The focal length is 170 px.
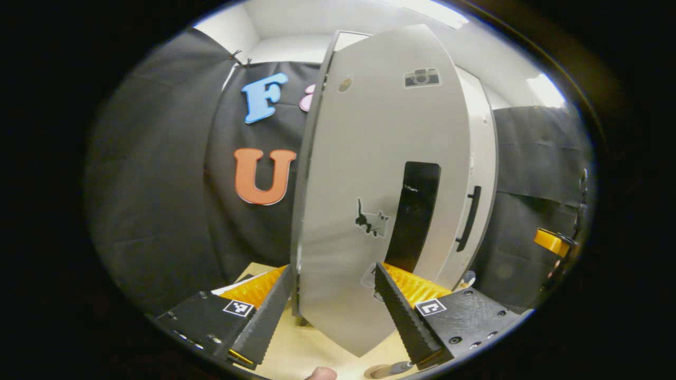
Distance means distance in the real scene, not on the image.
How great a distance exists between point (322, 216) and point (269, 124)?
687 mm

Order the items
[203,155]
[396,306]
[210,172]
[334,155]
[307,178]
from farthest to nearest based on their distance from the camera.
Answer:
[210,172]
[203,155]
[307,178]
[334,155]
[396,306]

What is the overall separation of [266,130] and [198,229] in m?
0.65

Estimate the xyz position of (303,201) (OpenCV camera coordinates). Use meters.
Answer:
(-0.060, 0.017, 0.299)

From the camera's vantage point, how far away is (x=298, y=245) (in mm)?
315

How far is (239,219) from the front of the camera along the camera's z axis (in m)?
0.74

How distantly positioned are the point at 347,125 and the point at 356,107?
0.03m

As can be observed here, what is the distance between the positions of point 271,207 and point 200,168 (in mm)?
414

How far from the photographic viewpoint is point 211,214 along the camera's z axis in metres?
0.69

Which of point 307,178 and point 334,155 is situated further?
point 307,178

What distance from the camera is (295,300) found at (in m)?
0.35

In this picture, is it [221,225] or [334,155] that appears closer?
[334,155]

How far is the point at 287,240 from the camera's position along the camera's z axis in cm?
80.2

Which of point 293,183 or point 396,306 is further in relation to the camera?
point 293,183

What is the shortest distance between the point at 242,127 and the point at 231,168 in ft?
0.79

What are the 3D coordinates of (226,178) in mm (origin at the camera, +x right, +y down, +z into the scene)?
(-543, -80, 697)

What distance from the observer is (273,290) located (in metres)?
0.09

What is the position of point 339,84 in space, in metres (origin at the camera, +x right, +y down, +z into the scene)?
(0.005, -0.212, 0.235)

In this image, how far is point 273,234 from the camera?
30.97 inches

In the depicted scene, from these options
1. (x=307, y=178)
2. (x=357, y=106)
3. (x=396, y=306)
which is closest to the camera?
(x=396, y=306)

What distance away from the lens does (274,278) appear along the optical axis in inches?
4.31

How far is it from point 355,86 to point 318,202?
0.22 m

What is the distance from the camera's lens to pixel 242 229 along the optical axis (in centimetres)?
74.9
